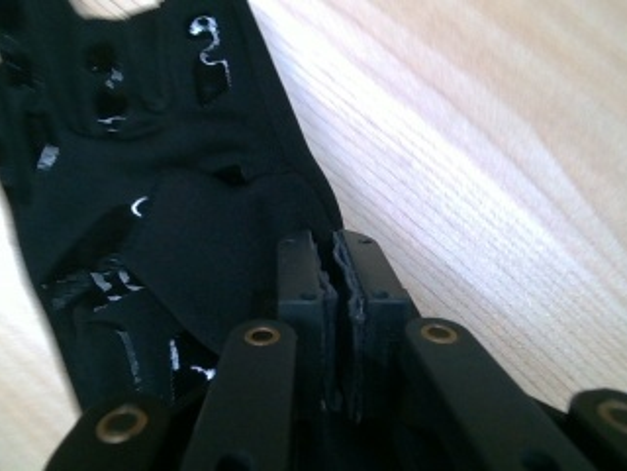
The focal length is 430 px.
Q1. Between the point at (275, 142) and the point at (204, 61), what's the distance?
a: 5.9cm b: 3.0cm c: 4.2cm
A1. b

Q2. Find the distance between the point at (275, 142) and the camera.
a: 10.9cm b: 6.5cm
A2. a

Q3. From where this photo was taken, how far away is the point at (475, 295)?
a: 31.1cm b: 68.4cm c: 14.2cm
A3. c

